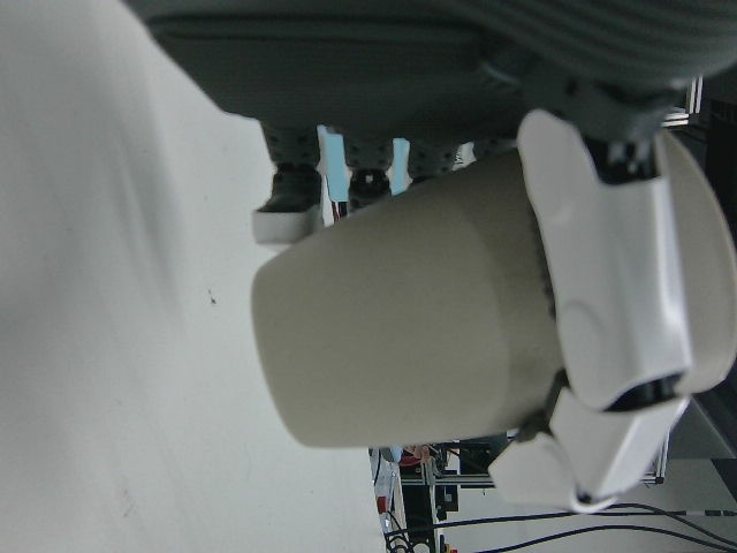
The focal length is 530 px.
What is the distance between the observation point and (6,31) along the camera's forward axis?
17.1 centimetres

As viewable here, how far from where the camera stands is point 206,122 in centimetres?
30.5

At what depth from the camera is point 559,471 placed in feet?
0.36

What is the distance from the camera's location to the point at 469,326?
0.356 ft

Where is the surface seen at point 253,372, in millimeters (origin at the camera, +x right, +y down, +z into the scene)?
(-77, 65, 350)

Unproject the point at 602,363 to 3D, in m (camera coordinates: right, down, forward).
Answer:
(0.035, 0.013, 0.080)

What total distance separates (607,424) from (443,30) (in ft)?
0.22

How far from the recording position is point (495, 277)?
0.11 meters

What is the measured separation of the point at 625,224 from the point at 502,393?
0.05 metres

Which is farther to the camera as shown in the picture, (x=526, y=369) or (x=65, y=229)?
(x=65, y=229)

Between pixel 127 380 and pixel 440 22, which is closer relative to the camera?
pixel 440 22

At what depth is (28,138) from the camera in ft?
0.58

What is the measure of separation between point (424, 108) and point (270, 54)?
3.1 cm

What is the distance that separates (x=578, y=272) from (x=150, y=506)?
220 millimetres

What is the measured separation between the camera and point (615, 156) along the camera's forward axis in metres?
0.07

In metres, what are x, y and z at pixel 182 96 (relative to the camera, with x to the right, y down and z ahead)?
(-0.099, -0.094, 0.280)

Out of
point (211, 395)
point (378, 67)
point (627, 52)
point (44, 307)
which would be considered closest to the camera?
point (627, 52)

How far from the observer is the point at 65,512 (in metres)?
0.18

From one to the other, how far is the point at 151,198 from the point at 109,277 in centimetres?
4.8

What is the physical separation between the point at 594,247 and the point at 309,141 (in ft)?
0.37

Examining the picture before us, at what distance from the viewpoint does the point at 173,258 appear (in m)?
0.26

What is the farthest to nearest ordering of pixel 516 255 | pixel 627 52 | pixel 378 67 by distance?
pixel 516 255 > pixel 378 67 > pixel 627 52

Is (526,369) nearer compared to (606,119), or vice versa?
(606,119)
